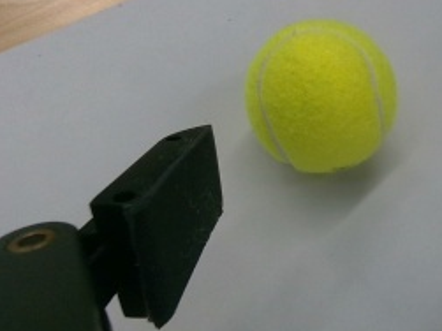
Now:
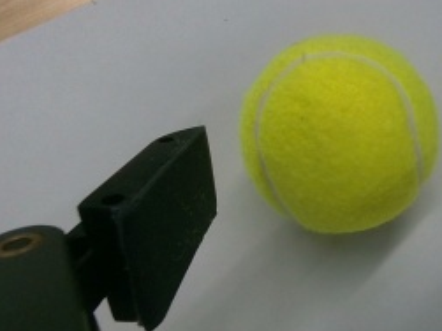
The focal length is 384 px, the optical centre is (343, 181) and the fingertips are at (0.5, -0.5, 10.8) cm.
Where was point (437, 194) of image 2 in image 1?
[402, 152]
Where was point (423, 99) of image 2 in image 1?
[382, 64]
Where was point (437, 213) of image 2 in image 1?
[404, 169]
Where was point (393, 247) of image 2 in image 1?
[367, 191]
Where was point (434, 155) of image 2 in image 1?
[393, 108]
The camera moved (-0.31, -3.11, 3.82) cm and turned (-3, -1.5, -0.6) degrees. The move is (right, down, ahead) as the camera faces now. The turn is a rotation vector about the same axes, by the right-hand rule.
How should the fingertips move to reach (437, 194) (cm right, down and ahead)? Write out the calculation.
In image 1: (402, 152)
Lens distortion: small
With the camera's turn undone = (402, 152) rotated by (3, 1.5, 0.6) degrees = (413, 132)
Parallax in y = 132 − 194 = -62 px
Pixels from centre = 132 − 181 = -49 px
Depth = (focal length × move down − pixels from centre × move ahead) / parallax = (384 × (-3.11) − (-49) × 3.82) / (-62) = (-1194.24 − (-187.18)) / (-62) = -1007.06 / (-62) = 16.2 cm
Right of the camera = (x − centre x) × depth / focal length = (437 − 343) × 16.2 / 384 = 4.0 cm
Down from the camera = (y − centre y) × depth / focal length = (194 − 181) × 16.2 / 384 = 0.5 cm
From the fingertips = (right, down, depth) − fingertips = (4.0, 0.5, 16.2) − (0.5, -0.5, 10.8) = (3.5, 1.0, 5.4) cm
Would closing now pinch that exact spot? no
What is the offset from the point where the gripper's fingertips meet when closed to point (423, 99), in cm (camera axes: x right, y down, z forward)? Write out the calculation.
In image 1: (382, 64)
Lens distortion: small
With the camera's turn undone = (382, 64) rotated by (3, 1.5, 0.6) degrees = (394, 42)
Parallax in y = 42 − 99 = -57 px
Pixels from centre = 42 − 181 = -139 px
Depth = (focal length × move down − pixels from centre × move ahead) / parallax = (384 × (-3.11) − (-139) × 3.82) / (-57) = (-1194.24 − (-530.98)) / (-57) = -663.26 / (-57) = 11.6 cm
Right of the camera = (x − centre x) × depth / focal length = (423 − 343) × 11.6 / 384 = 2.4 cm
Down from the camera = (y − centre y) × depth / focal length = (99 − 181) × 11.6 / 384 = -2.5 cm
From the fingertips = (right, down, depth) − fingertips = (2.4, -2.5, 11.6) − (0.5, -0.5, 10.8) = (1.9, -2.0, 0.8) cm
Would closing now pinch that exact spot? maybe
